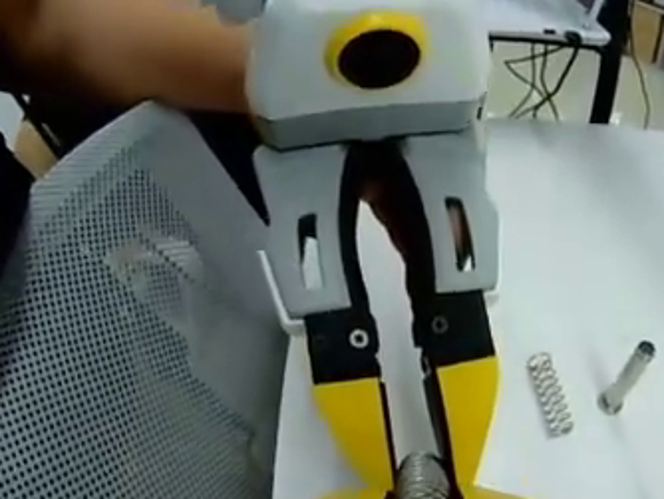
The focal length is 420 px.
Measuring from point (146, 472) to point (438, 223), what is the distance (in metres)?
0.18

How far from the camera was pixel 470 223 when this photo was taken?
137 millimetres

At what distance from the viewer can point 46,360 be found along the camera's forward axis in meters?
0.16

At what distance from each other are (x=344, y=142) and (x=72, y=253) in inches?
5.76

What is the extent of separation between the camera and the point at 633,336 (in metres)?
0.23

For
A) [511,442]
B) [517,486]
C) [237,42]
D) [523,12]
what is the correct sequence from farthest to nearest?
1. [523,12]
2. [237,42]
3. [511,442]
4. [517,486]

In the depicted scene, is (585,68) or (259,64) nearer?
(259,64)

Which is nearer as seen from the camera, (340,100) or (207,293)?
(340,100)

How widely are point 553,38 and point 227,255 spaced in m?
0.39

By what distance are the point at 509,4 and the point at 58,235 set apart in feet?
1.81

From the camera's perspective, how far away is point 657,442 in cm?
17.4

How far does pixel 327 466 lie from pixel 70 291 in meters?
0.16

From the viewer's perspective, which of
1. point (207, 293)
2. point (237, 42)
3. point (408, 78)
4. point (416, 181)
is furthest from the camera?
point (207, 293)

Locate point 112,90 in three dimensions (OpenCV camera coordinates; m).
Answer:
(-0.151, -0.110, 0.244)

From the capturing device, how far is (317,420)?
0.23m

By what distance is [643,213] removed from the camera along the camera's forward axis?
0.34 m

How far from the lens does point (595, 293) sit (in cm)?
27.2

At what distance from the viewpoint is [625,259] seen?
0.29 meters

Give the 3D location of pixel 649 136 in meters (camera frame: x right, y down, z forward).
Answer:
(0.446, -0.186, 0.474)

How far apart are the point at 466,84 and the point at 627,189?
0.38 meters

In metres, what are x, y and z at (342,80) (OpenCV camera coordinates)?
(0.002, -0.047, 0.112)

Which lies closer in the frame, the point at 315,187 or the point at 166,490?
the point at 315,187

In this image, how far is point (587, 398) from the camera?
0.21 metres
